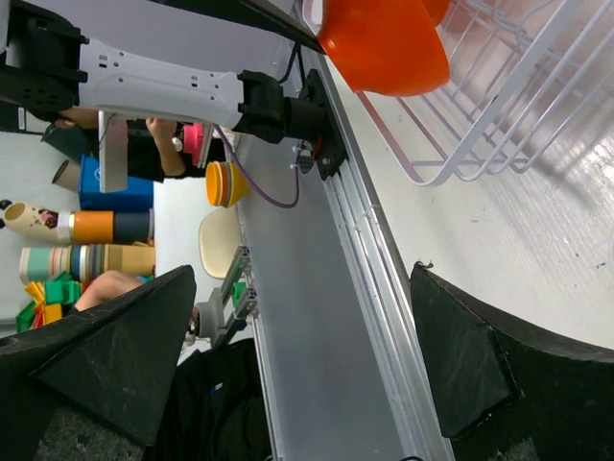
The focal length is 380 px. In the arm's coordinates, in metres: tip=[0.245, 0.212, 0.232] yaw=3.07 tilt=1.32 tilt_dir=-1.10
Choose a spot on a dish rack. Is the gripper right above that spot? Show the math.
Dish rack: pixel (528, 91)
Going straight down, the gripper lands at: (611, 270)
Error right in the picture ≈ -0.047 m
Error up in the picture ≈ 0.142 m
Picture right, in the arm's axes = (cos(yaw), sin(yaw)) = (cos(3.07), sin(3.07)) = (-0.997, 0.072)
Picture up, in the arm's axes = (-sin(yaw), cos(yaw)) = (-0.072, -0.997)
Move = error right * picture right + error up * picture up = -0.047 * (-0.997, 0.072) + 0.142 * (-0.072, -0.997) = (0.037, -0.145) m
New position = tip + move = (0.245, 0.212) + (0.037, -0.145) = (0.282, 0.067) m
Length of the move = sqrt(0.037^2 + (-0.145)^2) = 0.150 m
Lined up (within 0.02 m)? 0.150 >= 0.02, so no
